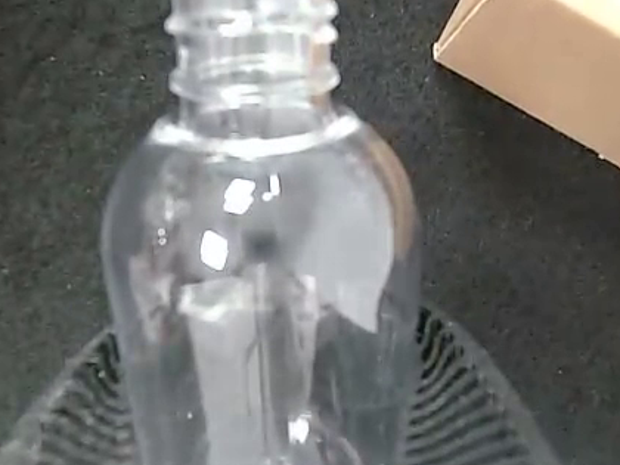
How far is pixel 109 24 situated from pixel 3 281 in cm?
6.8

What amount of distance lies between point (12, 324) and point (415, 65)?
119 mm

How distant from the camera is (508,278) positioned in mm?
174

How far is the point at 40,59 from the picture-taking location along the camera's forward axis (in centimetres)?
16.6

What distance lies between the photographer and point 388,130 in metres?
0.17

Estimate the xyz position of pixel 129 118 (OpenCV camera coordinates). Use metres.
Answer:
(-0.045, -0.028, 0.166)

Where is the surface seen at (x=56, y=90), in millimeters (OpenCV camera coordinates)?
(-62, -35, 165)

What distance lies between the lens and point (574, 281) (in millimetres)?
175

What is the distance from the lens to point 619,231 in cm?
17.7

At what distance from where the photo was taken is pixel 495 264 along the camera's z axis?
174mm

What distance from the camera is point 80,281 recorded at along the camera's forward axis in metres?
0.17

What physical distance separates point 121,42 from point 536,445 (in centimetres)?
13.0

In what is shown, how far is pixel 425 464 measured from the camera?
0.373 ft

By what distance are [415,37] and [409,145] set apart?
28 mm

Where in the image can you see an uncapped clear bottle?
[257,211]
